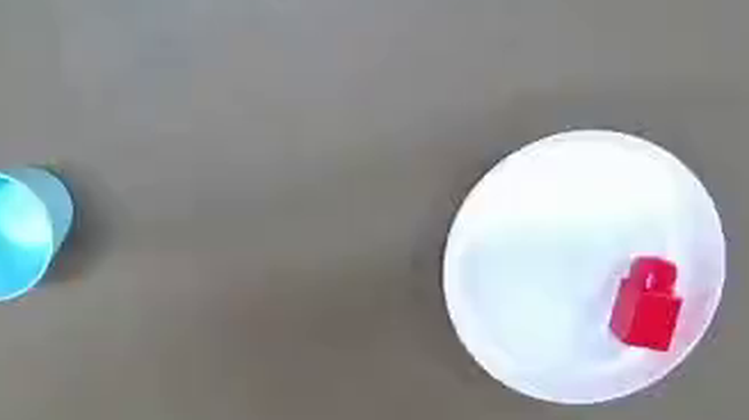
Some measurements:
Input: The pale pink plate at (530, 270) from the table at (259, 42), distance? No need to be exact. Reply in plain English.
Output: About 9 inches.
